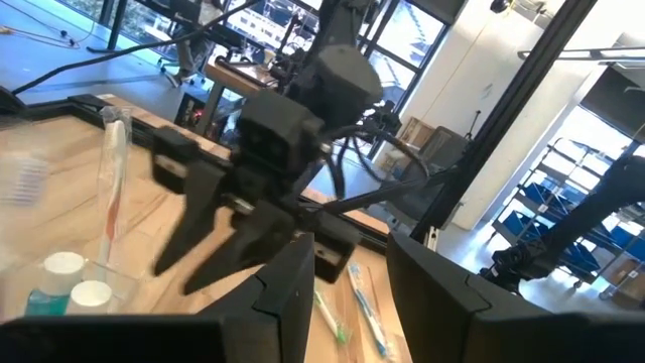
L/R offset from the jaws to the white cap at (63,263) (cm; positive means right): -19
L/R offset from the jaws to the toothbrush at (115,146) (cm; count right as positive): -20
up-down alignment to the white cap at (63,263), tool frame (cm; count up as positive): -7
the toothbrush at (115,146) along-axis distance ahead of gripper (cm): 19
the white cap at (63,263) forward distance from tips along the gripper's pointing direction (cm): 9
